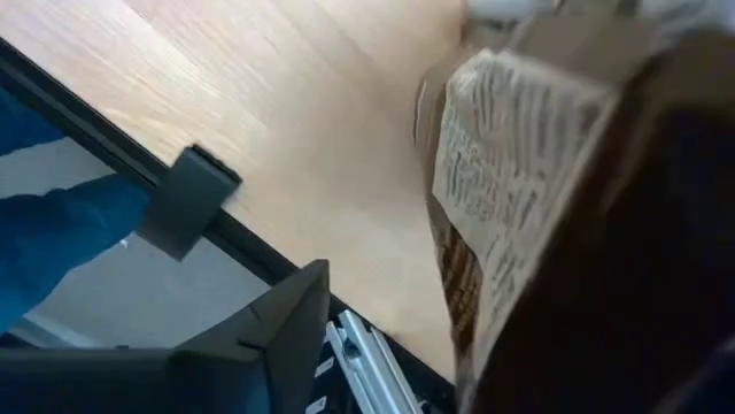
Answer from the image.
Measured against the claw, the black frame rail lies left.
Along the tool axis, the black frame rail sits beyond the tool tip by fifty-five millimetres.
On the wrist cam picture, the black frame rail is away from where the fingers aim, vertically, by fifty-two millimetres up.
